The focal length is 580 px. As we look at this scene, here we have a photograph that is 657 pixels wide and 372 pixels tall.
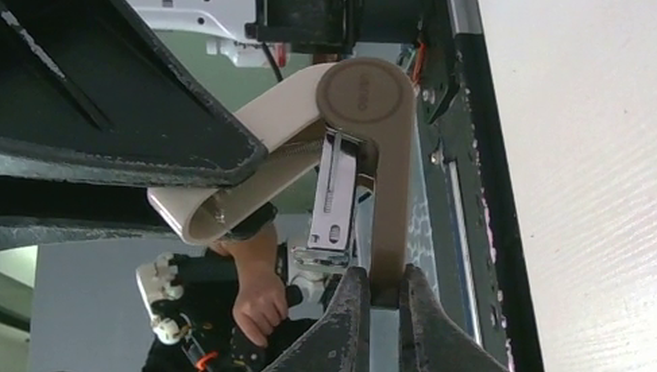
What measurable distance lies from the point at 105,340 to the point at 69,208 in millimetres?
1871

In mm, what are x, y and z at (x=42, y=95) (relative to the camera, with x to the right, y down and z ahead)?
(-67, -21, 146)

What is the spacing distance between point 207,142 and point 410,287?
5.9 centimetres

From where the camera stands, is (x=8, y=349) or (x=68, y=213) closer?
(x=68, y=213)

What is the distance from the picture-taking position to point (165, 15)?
460mm

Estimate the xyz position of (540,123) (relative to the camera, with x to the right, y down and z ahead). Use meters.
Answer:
(0.122, -0.036, 0.323)

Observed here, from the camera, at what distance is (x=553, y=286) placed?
308 millimetres

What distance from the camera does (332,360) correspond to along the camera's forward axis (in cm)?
8.5

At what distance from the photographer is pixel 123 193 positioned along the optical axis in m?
0.165

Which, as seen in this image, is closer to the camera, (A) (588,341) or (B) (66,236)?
(B) (66,236)

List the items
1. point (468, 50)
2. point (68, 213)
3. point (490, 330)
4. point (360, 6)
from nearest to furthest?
1. point (68, 213)
2. point (490, 330)
3. point (468, 50)
4. point (360, 6)

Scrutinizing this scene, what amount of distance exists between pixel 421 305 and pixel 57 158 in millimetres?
87

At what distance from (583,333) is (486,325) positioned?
12.4 centimetres

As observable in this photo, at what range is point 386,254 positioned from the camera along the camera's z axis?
0.433ft

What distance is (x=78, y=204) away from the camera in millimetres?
164

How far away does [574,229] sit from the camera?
289 mm

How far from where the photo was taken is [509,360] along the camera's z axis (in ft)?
1.191

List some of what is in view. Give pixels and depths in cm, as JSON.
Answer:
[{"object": "metal magazine", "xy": [335, 201], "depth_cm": 14.6}, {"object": "stapler", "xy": [362, 95], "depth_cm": 15.7}]
